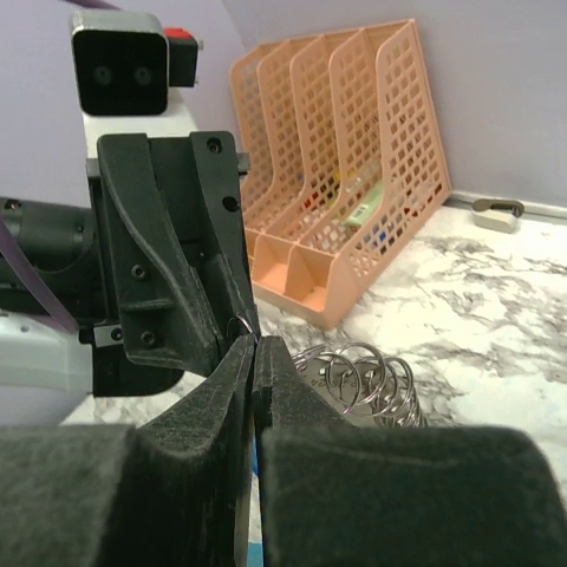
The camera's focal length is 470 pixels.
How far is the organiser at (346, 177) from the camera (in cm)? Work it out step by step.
Physical size ≈ 39.1 cm
Edge pixels: (320, 35), (361, 294)
Size in pixels = √((361 − 320)² + (294 − 35)²) = 262 px
Distance = focal length × physical size / size in pixels = 470 × 39.1 / 262 = 70.1 cm
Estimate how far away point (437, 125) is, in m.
0.68
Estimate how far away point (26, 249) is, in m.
0.26
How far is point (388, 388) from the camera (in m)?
0.54
